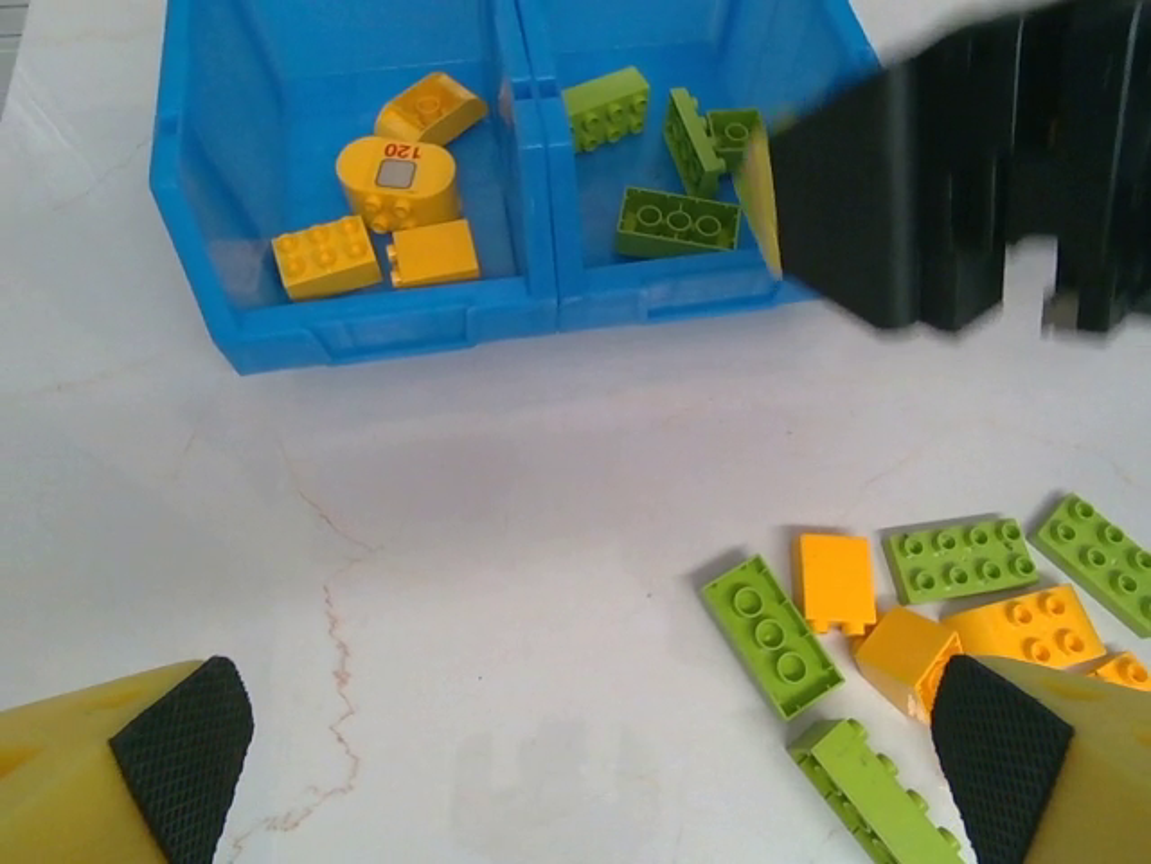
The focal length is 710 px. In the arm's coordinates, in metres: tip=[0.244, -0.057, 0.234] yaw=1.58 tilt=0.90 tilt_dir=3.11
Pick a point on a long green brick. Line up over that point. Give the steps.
Long green brick: at (856, 778)
Where the gripper would land: (561, 748)
Gap right in the picture ≈ 0.112 m
Gap up in the picture ≈ -0.012 m
Picture right, in the arm's axes = (cos(yaw), sin(yaw)) = (cos(1.58), sin(1.58)) = (-0.009, 1.000)
Picture up, in the arm's axes = (-sin(yaw), cos(yaw)) = (-1.000, -0.009)
Move = gap right × picture right + gap up × picture up = 0.112 × (-0.009, 1.000) + (-0.012) × (-1.000, -0.009) = (0.011, 0.112) m
Goal = tip + move = (0.244, -0.057) + (0.011, 0.112) = (0.255, 0.055) m
Length of the move = √(0.011² + 0.112²) = 0.113 m
Lined up already (within 0.02 m)? 0.113 ≥ 0.02, so no
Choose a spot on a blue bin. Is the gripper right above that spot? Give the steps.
Blue bin: at (270, 81)
Where the gripper would land: (561, 748)
Gap right in the picture ≈ -0.171 m
Gap up in the picture ≈ 0.351 m
Picture right, in the arm's axes = (cos(yaw), sin(yaw)) = (cos(1.58), sin(1.58)) = (-0.009, 1.000)
Picture up, in the arm's axes = (-sin(yaw), cos(yaw)) = (-1.000, -0.009)
Move = gap right × picture right + gap up × picture up = -0.171 × (-0.009, 1.000) + 0.351 × (-1.000, -0.009) = (-0.349, -0.174) m
Goal = tip + move = (0.244, -0.057) + (-0.349, -0.174) = (-0.105, -0.231) m
Length of the move = √((-0.349)² + (-0.174)²) = 0.390 m
Lined up (within 0.02 m)? 0.390 ≥ 0.02, so no
